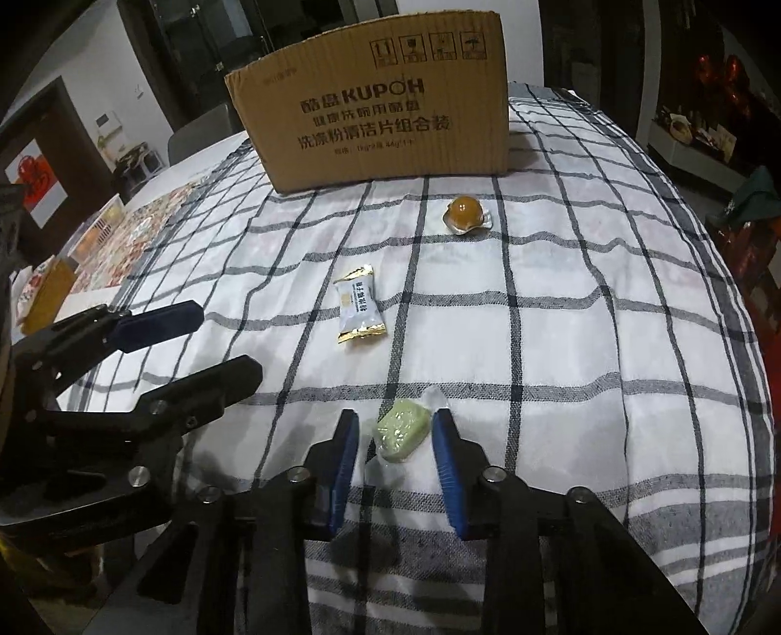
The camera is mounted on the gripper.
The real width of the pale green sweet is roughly 2.0 centimetres.
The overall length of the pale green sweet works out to 2.9 centimetres.
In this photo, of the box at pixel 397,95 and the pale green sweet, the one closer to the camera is the pale green sweet.
